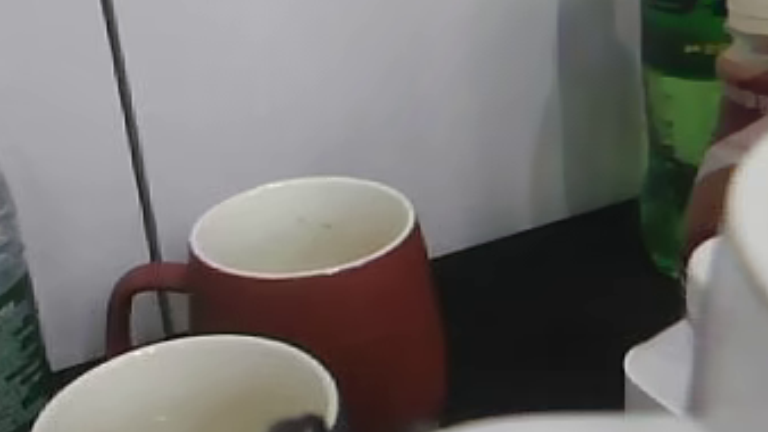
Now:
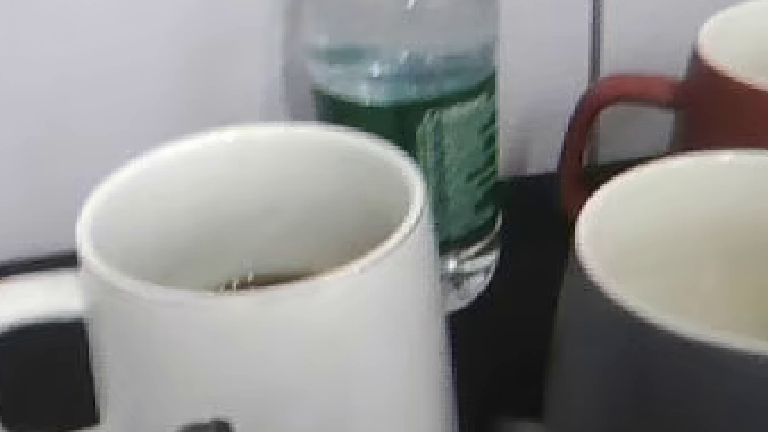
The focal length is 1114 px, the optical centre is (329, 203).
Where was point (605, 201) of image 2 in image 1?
[74, 402]
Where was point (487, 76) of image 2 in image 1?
[13, 285]
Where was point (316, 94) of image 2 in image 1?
out of view
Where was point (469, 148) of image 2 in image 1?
[2, 353]
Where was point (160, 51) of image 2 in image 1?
out of view
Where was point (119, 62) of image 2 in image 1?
out of view
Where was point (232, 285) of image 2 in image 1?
out of view
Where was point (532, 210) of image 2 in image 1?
hidden
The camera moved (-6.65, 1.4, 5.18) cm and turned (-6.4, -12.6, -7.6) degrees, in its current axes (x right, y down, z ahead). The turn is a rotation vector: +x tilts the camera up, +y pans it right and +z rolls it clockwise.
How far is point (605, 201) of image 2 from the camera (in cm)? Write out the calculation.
Match in image 1: (74, 402)
Lens distortion: small
Corrected for the turn = (74, 402) rotated by (6.4, 12.6, 7.6) degrees = (310, 254)
Disparity in x = 310 - 605 = -295 px
Pixels from centre = 310 - 329 = -19 px
Depth = (focal length × move right - pixels from centre × move ahead) / disparity = (1114 × (-6.65) - (-19) × 5.18) / (-295) = (-7408.1 - (-98.42)) / (-295) = -7309.68 / (-295) = 24.8 cm
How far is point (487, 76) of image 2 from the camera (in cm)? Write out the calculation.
Match in image 1: (13, 285)
Lens distortion: small
Corrected for the turn = (13, 285) rotated by (6.4, 12.6, 7.6) degrees = (266, 135)
Disparity in x = 266 - 487 = -221 px
Pixels from centre = 266 - 329 = -63 px
Depth = (focal length × move right - pixels from centre × move ahead) / disparity = (1114 × (-6.65) - (-63) × 5.18) / (-221) = (-7408.1 - (-326.34)) / (-221) = -7081.76 / (-221) = 32.0 cm
